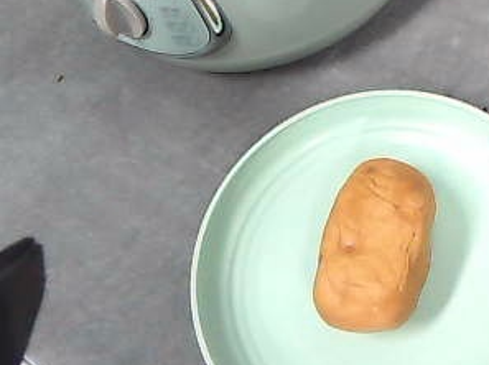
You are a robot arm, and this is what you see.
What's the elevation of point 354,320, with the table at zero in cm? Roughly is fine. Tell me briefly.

It's 4cm up.

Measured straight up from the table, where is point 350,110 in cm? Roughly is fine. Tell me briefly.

It's 2cm up.

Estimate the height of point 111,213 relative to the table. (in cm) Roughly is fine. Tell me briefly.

It's 0cm up.

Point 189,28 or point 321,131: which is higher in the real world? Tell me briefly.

Point 189,28 is higher.

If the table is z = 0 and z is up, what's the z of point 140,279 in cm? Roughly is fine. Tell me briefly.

It's 0cm up.

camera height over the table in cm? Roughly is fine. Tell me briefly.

It's 38cm up.

